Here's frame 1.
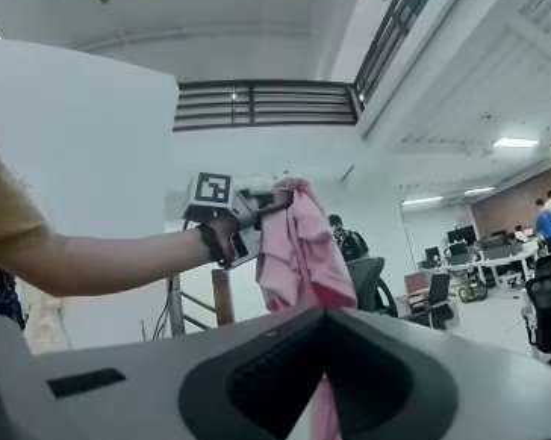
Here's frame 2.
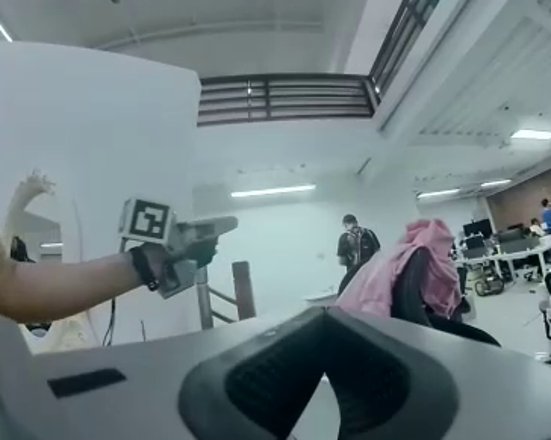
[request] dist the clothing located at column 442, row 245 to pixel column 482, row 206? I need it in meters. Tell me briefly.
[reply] I'd say 7.89 metres.
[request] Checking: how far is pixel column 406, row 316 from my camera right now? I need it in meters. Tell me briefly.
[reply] Roughly 0.31 metres from the viewpoint.
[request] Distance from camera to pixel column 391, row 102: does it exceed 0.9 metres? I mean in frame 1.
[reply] Yes.
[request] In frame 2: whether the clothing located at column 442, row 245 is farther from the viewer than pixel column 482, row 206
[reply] No.
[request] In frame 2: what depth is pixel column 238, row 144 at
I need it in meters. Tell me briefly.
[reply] 2.71 metres.
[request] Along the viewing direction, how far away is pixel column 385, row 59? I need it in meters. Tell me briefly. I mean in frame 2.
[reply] The depth is 2.37 metres.
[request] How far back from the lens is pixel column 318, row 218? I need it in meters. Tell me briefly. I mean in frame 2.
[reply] It's roughly 3.64 metres from the lens.
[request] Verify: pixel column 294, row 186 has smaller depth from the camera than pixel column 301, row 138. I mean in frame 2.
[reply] No.
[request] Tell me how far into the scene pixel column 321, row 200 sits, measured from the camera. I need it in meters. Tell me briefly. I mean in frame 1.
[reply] 3.80 metres or so.
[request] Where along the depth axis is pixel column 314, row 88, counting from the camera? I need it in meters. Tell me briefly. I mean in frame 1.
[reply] Maybe 2.99 metres.
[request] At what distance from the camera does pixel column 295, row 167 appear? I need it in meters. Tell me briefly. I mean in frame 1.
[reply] Estimated at 3.15 metres.
